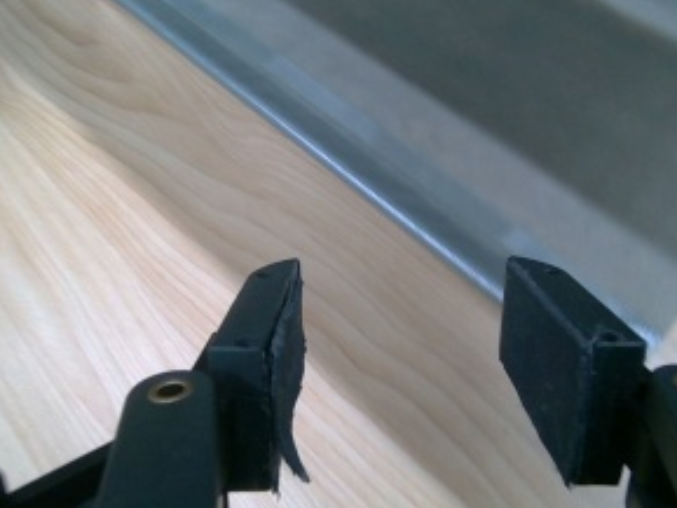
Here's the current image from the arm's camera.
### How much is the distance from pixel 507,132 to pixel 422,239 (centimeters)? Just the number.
8.8

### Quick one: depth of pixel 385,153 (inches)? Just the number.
11.9

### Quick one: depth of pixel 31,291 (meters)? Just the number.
0.292

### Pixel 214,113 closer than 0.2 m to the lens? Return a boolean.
False

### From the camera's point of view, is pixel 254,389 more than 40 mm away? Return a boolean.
True

